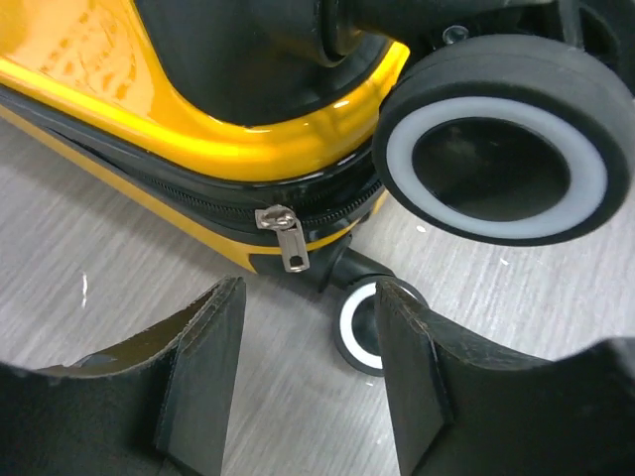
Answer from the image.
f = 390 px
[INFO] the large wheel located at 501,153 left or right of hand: right
